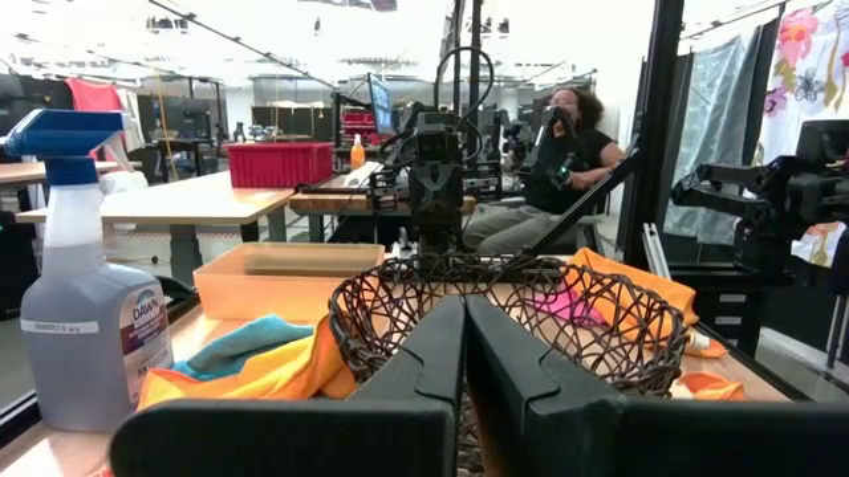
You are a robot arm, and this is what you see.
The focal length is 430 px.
If a marble started at the teal-blue microfiber towel at (267, 333) and rolled straight toward the left edge of the photo, would it cross the photo's centre line?

no

To put the teal-blue microfiber towel at (267, 333) at the image centre by sliding the object itself, should it move right or left?

right

